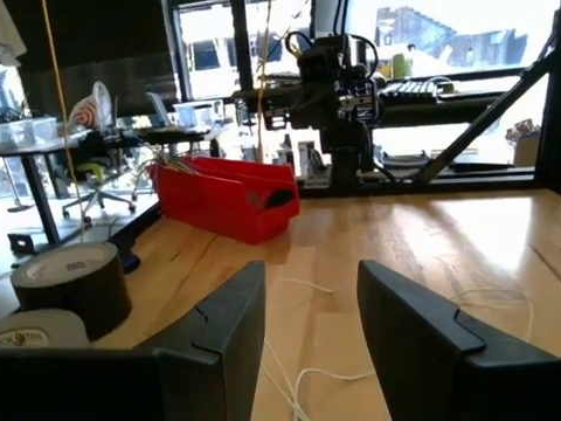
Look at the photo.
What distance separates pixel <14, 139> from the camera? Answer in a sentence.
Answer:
From the lens, pixel <14, 139> is about 2.333 meters away.
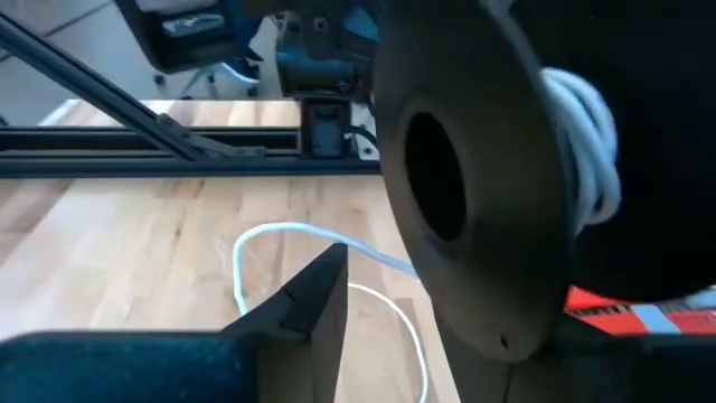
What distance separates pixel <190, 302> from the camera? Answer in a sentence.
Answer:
From the lens, pixel <190, 302> is about 0.273 meters away.
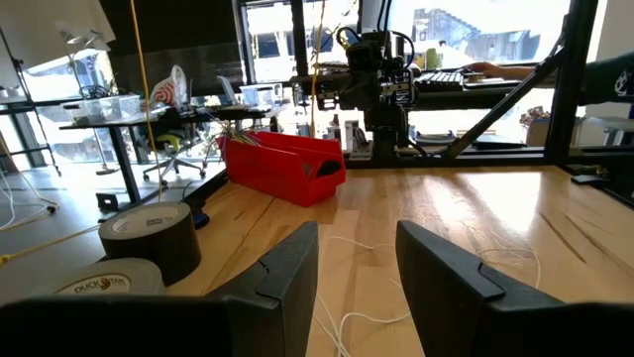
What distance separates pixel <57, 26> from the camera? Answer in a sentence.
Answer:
From the lens, pixel <57, 26> is about 3.486 meters away.
